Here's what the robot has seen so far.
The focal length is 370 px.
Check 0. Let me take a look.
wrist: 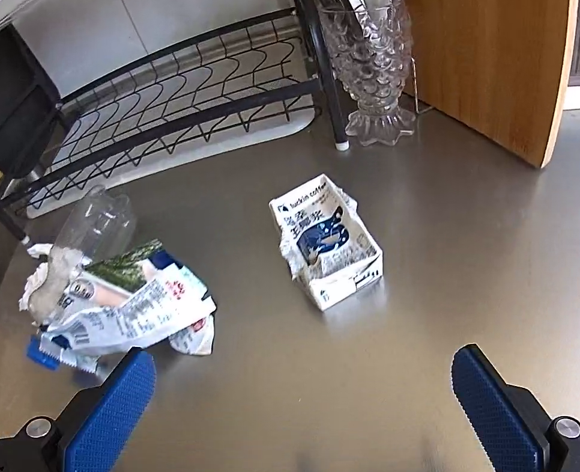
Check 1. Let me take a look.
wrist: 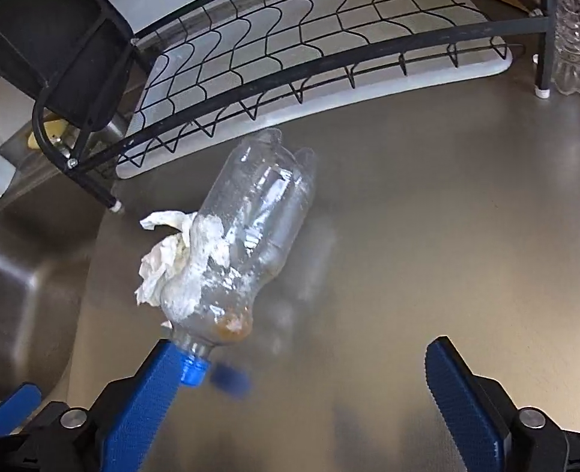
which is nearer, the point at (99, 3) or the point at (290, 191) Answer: The point at (290, 191).
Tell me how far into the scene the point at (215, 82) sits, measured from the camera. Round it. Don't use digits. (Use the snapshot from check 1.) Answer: Thirty-one centimetres.
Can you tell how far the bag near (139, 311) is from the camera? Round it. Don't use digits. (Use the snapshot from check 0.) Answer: Twenty-two centimetres.
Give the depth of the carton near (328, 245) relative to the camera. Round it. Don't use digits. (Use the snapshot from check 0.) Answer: Twenty-two centimetres.
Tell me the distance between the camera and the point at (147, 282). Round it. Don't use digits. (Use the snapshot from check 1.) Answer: Twenty-four centimetres.
